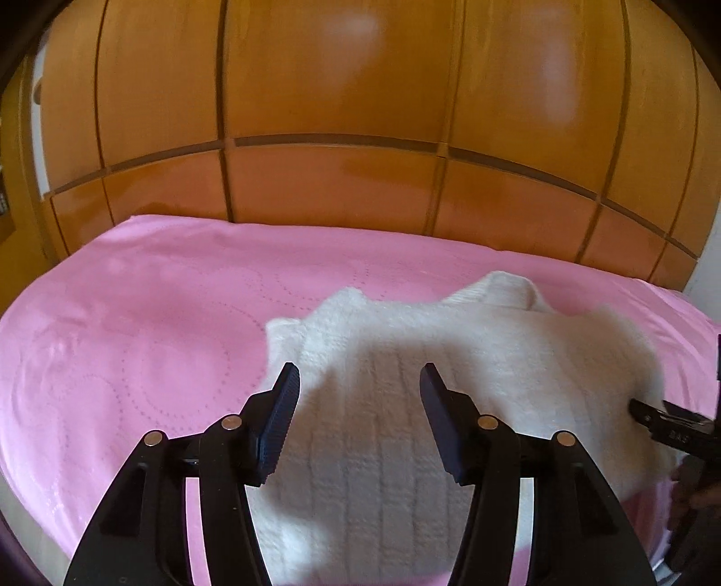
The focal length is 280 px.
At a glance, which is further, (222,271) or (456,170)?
(456,170)

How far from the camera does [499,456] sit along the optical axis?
0.063 meters

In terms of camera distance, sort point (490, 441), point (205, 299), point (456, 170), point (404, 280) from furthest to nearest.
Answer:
point (456, 170) > point (404, 280) > point (205, 299) > point (490, 441)

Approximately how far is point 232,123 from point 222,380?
1.415 ft

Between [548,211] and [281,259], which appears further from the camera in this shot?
[548,211]

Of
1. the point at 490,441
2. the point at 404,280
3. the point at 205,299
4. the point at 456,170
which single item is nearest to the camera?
the point at 490,441

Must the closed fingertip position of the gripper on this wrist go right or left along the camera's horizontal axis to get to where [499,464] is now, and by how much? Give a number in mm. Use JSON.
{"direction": "right", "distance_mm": 38}

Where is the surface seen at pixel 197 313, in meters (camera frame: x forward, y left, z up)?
(0.262, 0.176, -0.014)

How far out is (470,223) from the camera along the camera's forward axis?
48.3 cm

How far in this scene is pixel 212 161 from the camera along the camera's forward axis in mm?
417

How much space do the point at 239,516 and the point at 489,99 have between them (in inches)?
21.33

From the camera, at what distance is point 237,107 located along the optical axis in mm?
361

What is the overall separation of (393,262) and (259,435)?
1.101 feet

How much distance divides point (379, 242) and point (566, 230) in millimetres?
418

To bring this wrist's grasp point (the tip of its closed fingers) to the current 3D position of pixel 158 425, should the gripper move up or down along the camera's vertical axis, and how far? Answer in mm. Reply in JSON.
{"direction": "down", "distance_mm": 63}

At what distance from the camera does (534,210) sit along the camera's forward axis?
1.487 ft

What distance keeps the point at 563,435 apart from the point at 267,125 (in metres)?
0.519

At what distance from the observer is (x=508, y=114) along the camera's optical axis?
35.0cm

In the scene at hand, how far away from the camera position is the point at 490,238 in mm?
496

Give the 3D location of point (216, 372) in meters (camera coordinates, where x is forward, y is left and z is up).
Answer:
(0.206, 0.121, -0.061)

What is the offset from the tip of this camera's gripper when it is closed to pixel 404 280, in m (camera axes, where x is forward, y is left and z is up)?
(0.221, -0.055, 0.060)

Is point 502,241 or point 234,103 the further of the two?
point 502,241

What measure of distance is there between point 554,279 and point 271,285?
450mm

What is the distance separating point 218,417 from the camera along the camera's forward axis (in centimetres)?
17.3

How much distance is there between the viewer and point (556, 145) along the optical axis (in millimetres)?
364

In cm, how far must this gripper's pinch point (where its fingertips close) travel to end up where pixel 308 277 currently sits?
22.2

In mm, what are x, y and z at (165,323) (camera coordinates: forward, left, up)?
(243, 210, -25)
